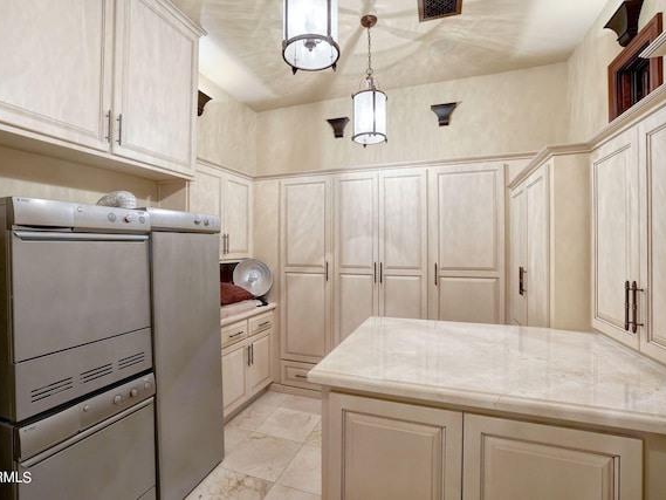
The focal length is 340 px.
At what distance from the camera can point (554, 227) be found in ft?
5.88

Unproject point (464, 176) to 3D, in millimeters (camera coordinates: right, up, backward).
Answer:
(1091, 618, -2895)

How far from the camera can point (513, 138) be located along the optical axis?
2.98 meters

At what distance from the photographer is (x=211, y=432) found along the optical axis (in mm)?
2081

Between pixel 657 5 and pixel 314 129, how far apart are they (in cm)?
253

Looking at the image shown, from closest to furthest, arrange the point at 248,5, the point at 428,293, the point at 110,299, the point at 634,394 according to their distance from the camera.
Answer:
the point at 634,394
the point at 110,299
the point at 248,5
the point at 428,293

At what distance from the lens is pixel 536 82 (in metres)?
2.93

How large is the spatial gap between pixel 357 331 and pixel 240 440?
1.44 m

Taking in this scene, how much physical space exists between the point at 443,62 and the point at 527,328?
7.16ft

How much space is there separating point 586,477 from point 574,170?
1.39m

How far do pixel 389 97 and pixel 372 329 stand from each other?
8.00 ft

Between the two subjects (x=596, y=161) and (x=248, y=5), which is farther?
(x=248, y=5)

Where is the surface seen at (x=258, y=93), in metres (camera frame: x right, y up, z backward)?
(-0.73, 1.52, -3.28)

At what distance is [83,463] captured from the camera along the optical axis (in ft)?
4.42

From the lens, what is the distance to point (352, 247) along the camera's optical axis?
318 centimetres

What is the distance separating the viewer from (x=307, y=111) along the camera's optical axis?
355 cm

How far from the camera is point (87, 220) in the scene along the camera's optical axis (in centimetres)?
136

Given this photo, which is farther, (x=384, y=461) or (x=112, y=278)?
(x=112, y=278)

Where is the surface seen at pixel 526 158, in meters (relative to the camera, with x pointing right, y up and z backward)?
(1.53, 0.73, -2.77)

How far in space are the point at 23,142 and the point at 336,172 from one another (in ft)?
7.39

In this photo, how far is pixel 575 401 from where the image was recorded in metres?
1.00

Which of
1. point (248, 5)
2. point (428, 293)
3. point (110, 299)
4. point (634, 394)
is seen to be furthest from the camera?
point (428, 293)
